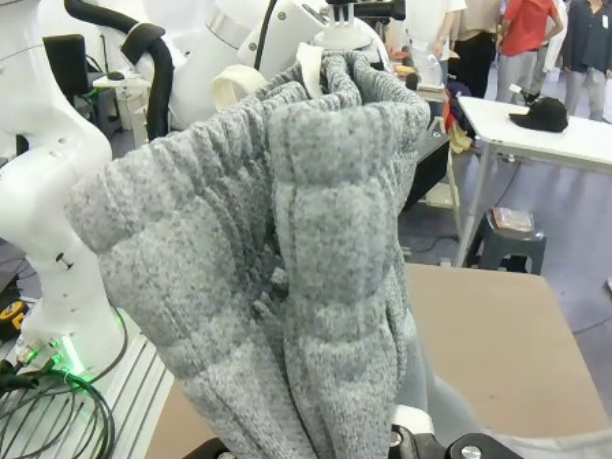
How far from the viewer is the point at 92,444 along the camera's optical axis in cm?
65.6

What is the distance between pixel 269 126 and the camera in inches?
3.24

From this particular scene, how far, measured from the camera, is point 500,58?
3.494 m

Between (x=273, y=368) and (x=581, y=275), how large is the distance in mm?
2740

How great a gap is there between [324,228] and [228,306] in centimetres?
2.3

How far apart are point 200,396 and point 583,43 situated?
4.438 meters

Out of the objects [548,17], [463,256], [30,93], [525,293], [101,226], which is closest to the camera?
[101,226]

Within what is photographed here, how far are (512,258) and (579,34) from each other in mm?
2681

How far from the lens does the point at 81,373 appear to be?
0.750m

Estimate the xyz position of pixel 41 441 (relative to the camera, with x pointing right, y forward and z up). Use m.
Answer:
(-0.416, 0.643, -0.319)

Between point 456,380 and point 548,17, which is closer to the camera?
point 456,380

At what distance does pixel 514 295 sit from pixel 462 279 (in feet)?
0.319

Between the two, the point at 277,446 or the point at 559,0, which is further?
the point at 559,0

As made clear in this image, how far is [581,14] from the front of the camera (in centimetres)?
344.9

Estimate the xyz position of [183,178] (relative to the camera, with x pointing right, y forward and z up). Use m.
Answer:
(-0.021, 0.084, 0.009)

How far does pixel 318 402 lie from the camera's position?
0.086 metres

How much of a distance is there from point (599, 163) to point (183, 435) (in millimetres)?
1637

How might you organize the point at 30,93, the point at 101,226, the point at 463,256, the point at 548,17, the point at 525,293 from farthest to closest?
the point at 548,17 > the point at 463,256 > the point at 525,293 > the point at 30,93 > the point at 101,226

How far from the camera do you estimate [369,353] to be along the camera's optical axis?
3.42 inches

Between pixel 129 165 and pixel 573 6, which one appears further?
pixel 573 6

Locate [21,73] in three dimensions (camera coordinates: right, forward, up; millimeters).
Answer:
(-403, 595, 218)

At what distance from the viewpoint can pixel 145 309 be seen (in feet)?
0.269

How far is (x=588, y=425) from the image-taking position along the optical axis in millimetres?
545
